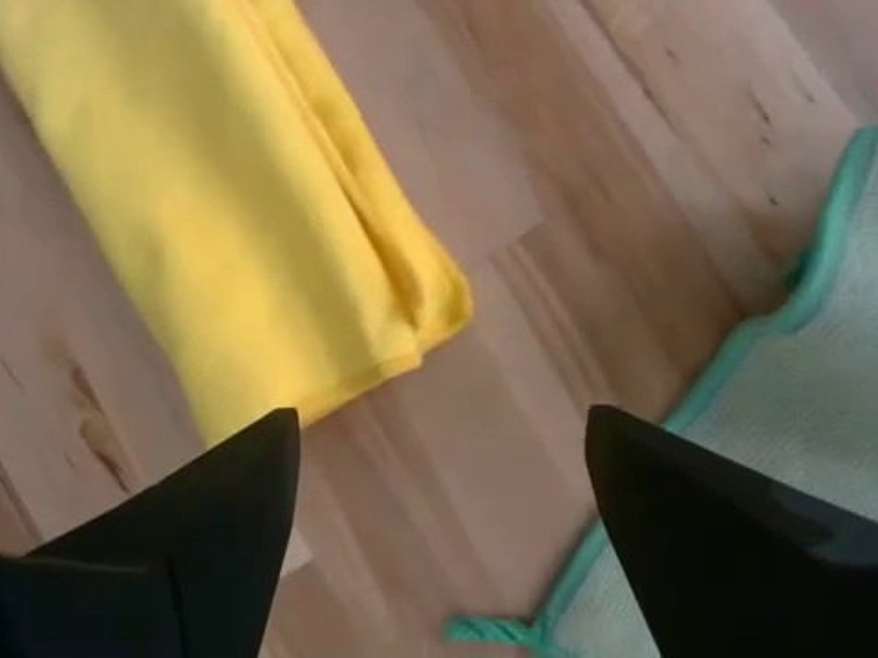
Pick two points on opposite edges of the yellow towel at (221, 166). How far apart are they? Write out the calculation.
True span ~ 9.7 cm
Opposite edges: (97, 235), (347, 97)
Apparent span = sqrt((347 - 97)**2 + (235 - 97)**2) = 286 px
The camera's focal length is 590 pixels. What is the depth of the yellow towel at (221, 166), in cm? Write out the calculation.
Depth = focal length * true span / apparent span = 590 * 9.7 / 286 = 20.0 cm
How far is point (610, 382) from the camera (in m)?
0.191
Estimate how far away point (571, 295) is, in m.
0.194
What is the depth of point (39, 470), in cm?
22.4
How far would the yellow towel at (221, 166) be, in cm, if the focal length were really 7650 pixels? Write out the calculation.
Depth = focal length * true span / apparent span = 7650 * 9.7 / 286 = 259.5 cm
